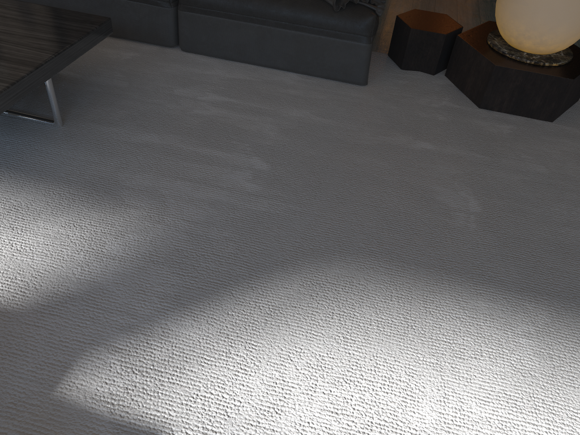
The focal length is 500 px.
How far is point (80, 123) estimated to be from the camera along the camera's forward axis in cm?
212

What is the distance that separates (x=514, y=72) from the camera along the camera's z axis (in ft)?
7.80

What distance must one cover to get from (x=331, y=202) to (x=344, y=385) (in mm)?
747

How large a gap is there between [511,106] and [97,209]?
1984 mm

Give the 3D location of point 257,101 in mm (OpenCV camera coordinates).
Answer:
(-155, -554, 2393)

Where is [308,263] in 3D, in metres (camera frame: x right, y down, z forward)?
(0.06, 0.15, 1.64)

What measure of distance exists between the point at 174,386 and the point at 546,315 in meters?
1.13

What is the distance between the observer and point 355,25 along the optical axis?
2.43m

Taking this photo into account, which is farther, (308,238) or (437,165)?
(437,165)

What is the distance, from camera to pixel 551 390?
1364 millimetres

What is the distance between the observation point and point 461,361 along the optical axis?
141 centimetres

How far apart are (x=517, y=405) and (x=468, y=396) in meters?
0.13

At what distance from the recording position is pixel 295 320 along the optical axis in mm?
1464

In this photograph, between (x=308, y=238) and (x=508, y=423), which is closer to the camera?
(x=508, y=423)

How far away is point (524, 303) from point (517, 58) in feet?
4.58

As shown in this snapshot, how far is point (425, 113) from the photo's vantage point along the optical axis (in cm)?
245

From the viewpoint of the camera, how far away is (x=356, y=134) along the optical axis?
2253 mm

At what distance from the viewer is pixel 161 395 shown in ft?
4.15

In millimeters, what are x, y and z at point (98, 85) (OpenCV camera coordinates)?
(-906, -623, 2375)

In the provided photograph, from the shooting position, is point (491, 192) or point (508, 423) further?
point (491, 192)

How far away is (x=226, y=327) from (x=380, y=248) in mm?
608

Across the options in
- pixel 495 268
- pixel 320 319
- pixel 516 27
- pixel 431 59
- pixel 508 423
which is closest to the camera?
pixel 508 423

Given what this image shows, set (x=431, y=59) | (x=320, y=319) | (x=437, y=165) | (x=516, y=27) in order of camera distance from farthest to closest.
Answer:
(x=431, y=59), (x=516, y=27), (x=437, y=165), (x=320, y=319)
